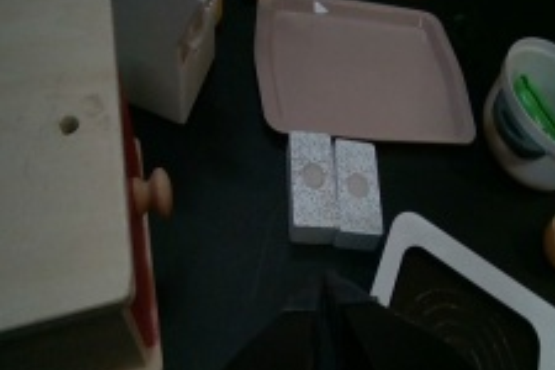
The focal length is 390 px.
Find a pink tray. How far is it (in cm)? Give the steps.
Pixel: (344, 67)
Endpoints: (255, 59), (462, 77)
Span in the image = √((462 − 255)² + (77 − 59)²) = 208 px
Actual span ≈ 24.7 cm
Depth = focal length × actual span / span in the image = 390 × 24.7 / 208 = 46.3 cm
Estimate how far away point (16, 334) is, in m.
0.17
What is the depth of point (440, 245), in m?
0.32
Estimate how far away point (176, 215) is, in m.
0.33
